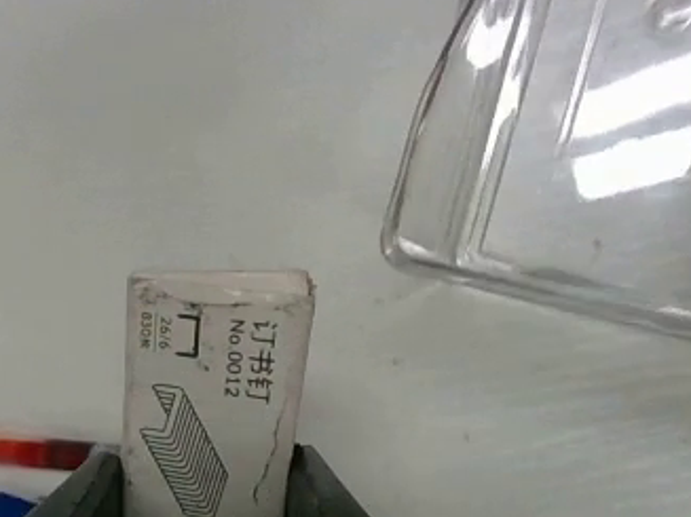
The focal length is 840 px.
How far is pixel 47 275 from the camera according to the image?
0.243 metres

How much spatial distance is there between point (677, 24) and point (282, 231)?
10.9 cm

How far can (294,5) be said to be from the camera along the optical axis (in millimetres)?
236

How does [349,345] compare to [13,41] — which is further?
[13,41]

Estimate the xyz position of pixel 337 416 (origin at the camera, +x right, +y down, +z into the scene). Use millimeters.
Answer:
(-2, 43, 227)

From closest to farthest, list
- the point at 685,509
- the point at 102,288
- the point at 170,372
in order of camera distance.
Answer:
the point at 170,372
the point at 685,509
the point at 102,288

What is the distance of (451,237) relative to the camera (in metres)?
0.226

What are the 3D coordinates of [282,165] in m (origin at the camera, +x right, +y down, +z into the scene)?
(-0.018, -0.025, 0.234)

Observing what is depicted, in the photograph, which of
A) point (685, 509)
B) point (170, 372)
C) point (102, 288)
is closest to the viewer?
point (170, 372)

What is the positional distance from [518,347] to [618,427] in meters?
0.031

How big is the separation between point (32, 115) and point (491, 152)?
5.23 inches

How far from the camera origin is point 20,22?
0.249m

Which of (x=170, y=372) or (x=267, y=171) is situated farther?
(x=267, y=171)

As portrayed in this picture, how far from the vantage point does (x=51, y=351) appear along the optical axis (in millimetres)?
241

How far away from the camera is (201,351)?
12.8 centimetres

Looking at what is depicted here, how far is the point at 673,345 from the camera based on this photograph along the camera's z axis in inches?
8.50

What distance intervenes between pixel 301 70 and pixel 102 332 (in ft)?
0.305

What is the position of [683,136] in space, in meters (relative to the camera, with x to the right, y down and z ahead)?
(0.081, -0.029, 0.219)

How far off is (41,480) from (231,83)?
0.130 meters

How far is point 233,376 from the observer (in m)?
0.128

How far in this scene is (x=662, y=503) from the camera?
0.214 meters

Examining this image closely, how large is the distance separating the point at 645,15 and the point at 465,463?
11.9cm

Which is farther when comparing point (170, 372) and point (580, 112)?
point (580, 112)
